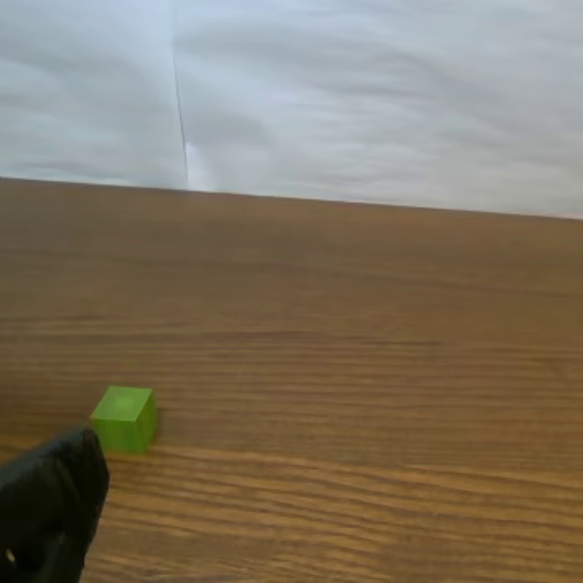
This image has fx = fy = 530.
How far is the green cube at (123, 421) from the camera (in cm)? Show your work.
Real size ≈ 3.7 cm
Endpoints: (121, 450), (126, 388)
Apparent size = √((126 − 121)² + (450 − 388)²) = 62 px
Depth = focal length × real size / apparent size = 530 × 3.7 / 62 = 31.6 cm
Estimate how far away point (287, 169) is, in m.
0.623
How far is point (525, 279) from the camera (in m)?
0.508
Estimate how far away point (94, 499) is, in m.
0.095
